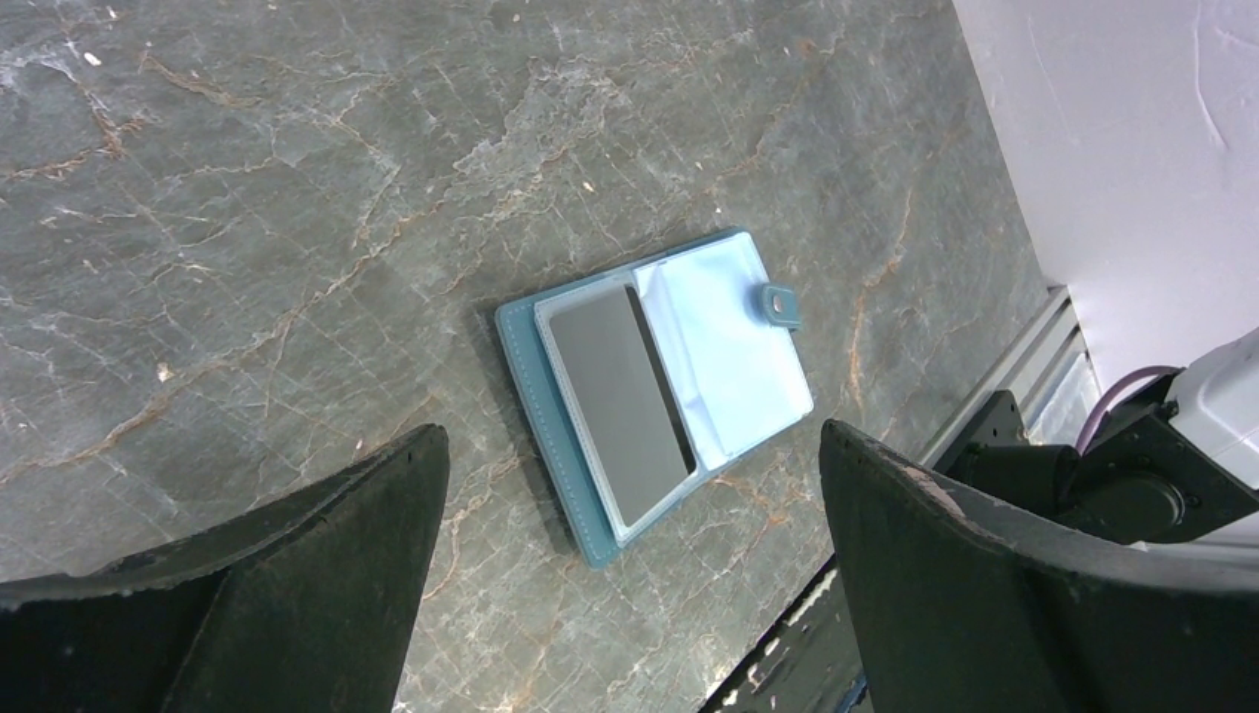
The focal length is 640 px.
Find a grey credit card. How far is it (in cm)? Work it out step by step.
Position in the image: (609, 360)
Edges: (584, 301), (658, 502)
Apparent size = sqrt((658 - 584)^2 + (502 - 301)^2) = 214 px
Physical size ≈ 8.6 cm
Depth = focal length * physical size / apparent size = 640 * 8.6 / 214 = 25.7 cm
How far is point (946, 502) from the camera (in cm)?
9.4
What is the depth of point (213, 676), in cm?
6.6
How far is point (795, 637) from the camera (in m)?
0.319
